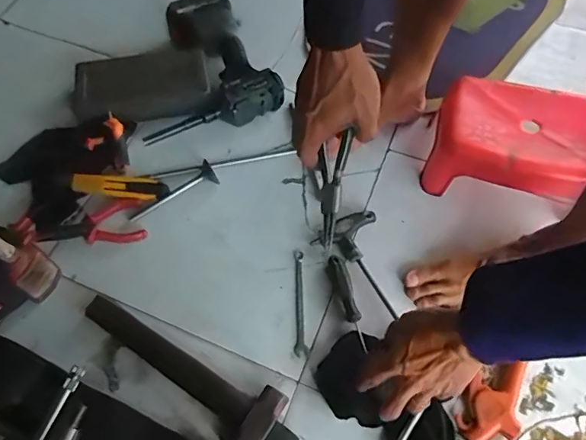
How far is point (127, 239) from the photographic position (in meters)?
0.65

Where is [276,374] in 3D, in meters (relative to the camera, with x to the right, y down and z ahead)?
(-0.022, 0.196, 0.579)

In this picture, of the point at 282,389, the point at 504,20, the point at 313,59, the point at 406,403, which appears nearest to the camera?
the point at 313,59

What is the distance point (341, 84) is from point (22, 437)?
402mm

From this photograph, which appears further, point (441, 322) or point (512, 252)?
point (512, 252)

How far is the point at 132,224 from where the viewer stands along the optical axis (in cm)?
66.2

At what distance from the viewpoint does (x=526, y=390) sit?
585 millimetres

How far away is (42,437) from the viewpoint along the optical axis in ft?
1.14

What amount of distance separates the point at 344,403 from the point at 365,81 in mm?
370

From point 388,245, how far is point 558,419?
29.5 centimetres

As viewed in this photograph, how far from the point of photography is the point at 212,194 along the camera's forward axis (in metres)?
0.70

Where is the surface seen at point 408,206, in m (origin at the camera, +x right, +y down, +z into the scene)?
(0.180, -0.022, 0.734)

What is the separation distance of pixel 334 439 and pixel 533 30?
79.4cm

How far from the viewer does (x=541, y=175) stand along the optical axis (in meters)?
0.63

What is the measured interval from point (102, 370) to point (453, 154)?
566 millimetres

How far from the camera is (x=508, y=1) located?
3.249 ft

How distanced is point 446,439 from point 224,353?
0.937 feet

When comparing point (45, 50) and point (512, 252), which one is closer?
point (512, 252)

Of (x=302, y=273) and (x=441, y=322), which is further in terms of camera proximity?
(x=302, y=273)

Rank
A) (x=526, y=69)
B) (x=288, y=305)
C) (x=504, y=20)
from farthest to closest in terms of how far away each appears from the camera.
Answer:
(x=504, y=20) → (x=526, y=69) → (x=288, y=305)

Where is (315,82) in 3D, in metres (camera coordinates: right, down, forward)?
(0.021, -0.131, 0.439)

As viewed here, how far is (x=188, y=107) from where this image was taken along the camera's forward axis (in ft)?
2.41

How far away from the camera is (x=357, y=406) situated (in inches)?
21.89
